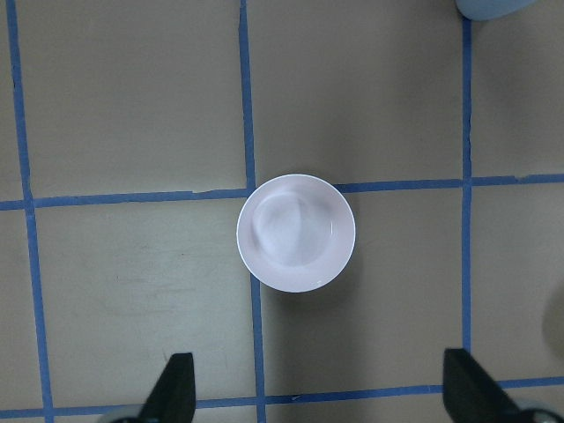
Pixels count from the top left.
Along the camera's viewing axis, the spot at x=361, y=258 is 46 cm out.
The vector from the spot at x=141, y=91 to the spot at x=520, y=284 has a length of 48 cm.
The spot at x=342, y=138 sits 45 cm from the camera.
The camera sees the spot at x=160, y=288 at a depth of 46 cm.
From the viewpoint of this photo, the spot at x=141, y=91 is 44 cm away.
